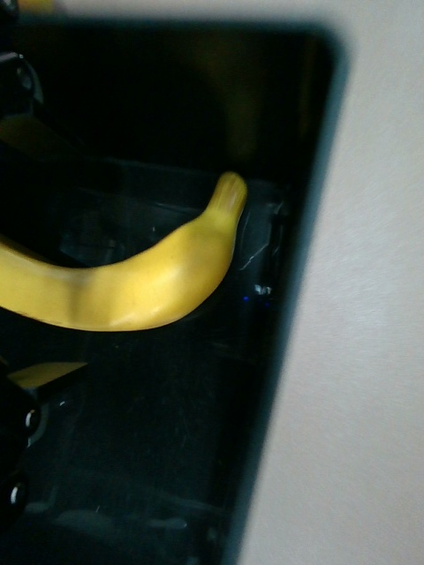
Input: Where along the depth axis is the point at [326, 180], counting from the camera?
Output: About 183 millimeters
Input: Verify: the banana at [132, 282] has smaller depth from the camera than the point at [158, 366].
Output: Yes
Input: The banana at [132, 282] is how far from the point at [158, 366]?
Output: About 56 millimeters
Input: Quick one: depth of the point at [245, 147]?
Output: About 168 millimeters
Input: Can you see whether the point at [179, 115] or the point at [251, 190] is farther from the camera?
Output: The point at [251, 190]
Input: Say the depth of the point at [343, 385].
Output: About 174 millimeters
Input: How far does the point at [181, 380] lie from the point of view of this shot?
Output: About 193 millimeters
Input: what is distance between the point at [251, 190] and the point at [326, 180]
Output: About 40 millimeters
